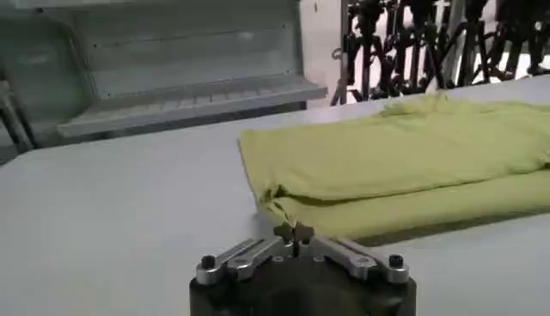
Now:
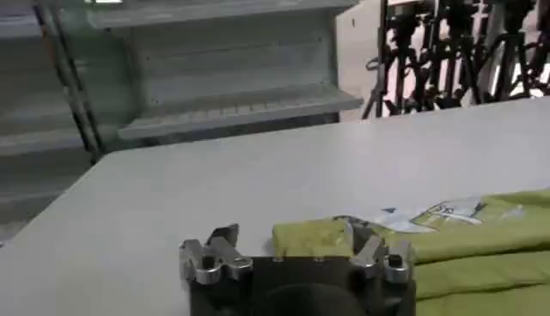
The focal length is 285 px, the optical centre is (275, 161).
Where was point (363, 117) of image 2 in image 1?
[331, 104]
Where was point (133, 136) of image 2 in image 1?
[77, 133]
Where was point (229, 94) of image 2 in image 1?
[188, 86]
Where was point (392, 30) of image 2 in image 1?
[356, 17]
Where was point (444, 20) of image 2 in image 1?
[408, 7]
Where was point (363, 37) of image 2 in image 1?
[327, 24]
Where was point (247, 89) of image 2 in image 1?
[208, 80]
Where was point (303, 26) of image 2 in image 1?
[266, 12]
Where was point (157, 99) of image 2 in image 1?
[109, 91]
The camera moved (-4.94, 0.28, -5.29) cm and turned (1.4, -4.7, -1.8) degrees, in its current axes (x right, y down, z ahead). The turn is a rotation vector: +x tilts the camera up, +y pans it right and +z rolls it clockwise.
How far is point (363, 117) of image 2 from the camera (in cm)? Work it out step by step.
Match in image 1: (331, 104)
Lens distortion: small
With the camera's turn undone = (331, 104) rotated by (-1.4, 4.7, 1.8) degrees = (357, 112)
Shift in x = 357 - 363 = -6 px, too small to triangulate
Depth by eye ≈ 147.5 cm
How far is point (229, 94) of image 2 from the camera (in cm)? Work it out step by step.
Match in image 1: (188, 86)
Lens distortion: small
With the camera's turn undone = (188, 86) rotated by (-1.4, 4.7, 1.8) degrees = (216, 93)
Shift in x = 216 - 229 = -13 px
Pixels from centre = 216 - 275 = -59 px
Depth = (focal length · move right - pixels from centre · move ahead) / shift = (285 · (-4.94) - (-59) · (-5.29)) / (-13) = (-1407.9 - 312.11) / (-13) = -1720.01 / (-13) = 132.3 cm
